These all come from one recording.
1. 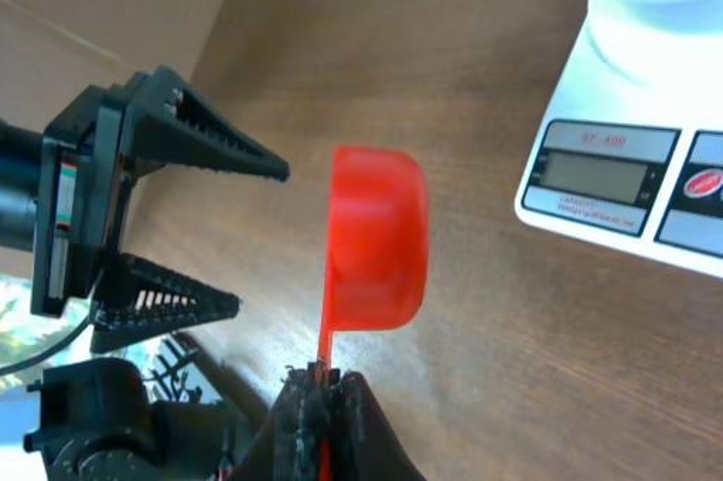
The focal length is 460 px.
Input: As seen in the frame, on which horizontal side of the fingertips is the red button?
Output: right
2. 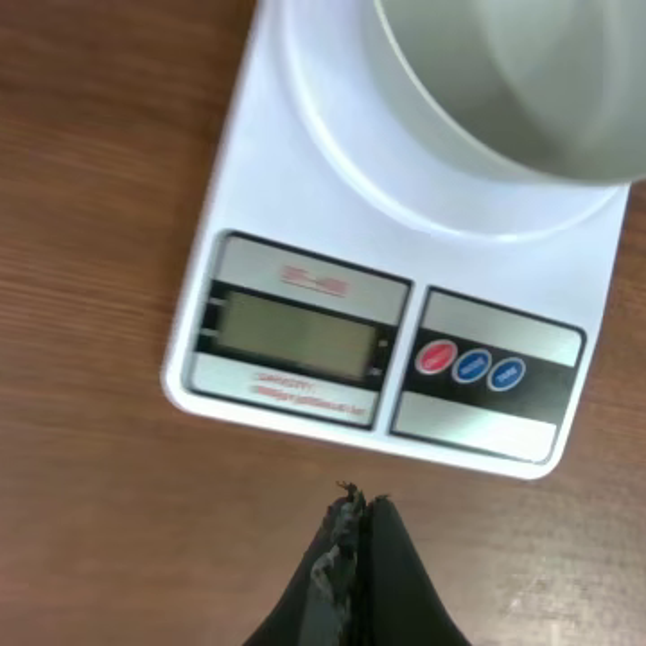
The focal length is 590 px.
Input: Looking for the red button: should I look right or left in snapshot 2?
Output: right
